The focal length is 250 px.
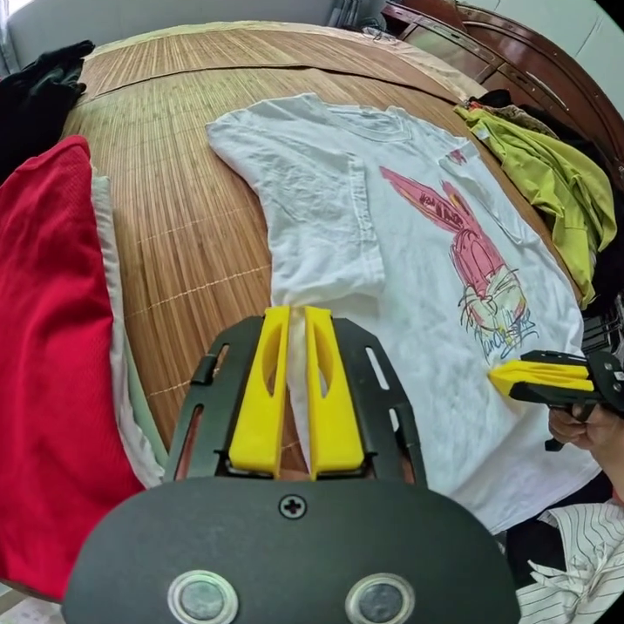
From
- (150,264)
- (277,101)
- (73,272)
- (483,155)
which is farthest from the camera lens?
(483,155)

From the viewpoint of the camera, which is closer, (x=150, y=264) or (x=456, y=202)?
(x=150, y=264)

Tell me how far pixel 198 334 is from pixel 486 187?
1.970ft

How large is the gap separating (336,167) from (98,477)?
1.352ft

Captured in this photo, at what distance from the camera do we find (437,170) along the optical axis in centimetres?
39.0

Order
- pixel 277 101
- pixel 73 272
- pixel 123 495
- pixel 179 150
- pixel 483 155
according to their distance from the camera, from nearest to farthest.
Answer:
pixel 123 495, pixel 73 272, pixel 179 150, pixel 277 101, pixel 483 155

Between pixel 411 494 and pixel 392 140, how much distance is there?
51.7 cm

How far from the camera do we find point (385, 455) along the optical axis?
2.45 inches

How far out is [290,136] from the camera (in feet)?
1.038

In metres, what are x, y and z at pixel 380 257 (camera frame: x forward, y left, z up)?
(0.261, -0.075, 0.059)

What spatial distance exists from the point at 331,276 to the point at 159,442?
0.211 meters

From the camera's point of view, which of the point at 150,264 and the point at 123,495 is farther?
the point at 150,264

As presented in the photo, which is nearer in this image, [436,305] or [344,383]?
[344,383]

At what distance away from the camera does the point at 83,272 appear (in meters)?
0.141

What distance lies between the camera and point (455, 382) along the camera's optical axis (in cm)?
24.4

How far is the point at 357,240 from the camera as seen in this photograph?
269 millimetres

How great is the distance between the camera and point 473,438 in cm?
22.5

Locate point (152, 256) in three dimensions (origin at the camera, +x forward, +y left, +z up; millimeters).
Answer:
(215, 161, 58)

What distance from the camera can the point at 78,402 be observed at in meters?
0.107

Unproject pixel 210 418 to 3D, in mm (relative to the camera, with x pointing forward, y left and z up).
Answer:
(67, 31, -33)

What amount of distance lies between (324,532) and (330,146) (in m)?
0.421

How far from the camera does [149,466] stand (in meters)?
0.133

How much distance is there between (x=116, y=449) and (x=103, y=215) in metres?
0.196
